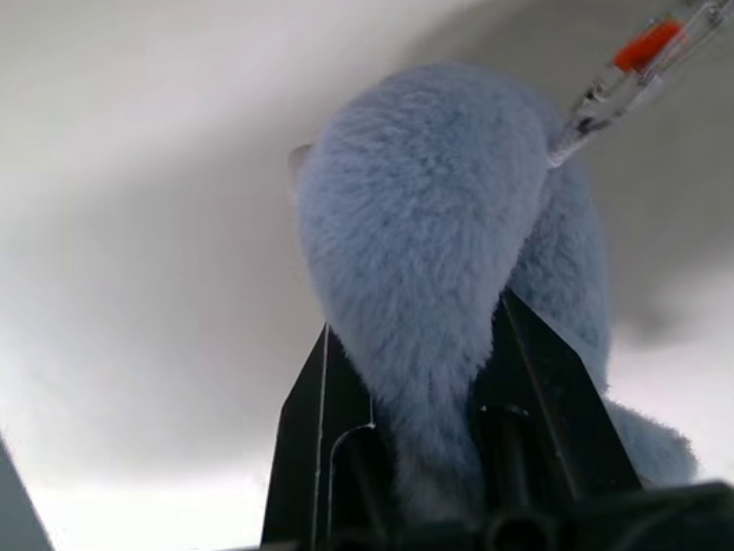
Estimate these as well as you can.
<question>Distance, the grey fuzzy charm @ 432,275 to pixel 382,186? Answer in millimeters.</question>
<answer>13 millimeters or so.</answer>
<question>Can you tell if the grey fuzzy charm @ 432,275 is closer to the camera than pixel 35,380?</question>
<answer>Yep.</answer>
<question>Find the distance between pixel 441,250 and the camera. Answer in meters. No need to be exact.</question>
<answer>0.07 meters.</answer>
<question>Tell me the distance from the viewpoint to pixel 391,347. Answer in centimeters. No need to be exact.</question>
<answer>7 centimeters.</answer>
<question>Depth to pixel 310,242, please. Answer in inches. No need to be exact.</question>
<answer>About 3 inches.</answer>
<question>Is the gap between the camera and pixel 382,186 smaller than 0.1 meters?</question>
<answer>Yep.</answer>
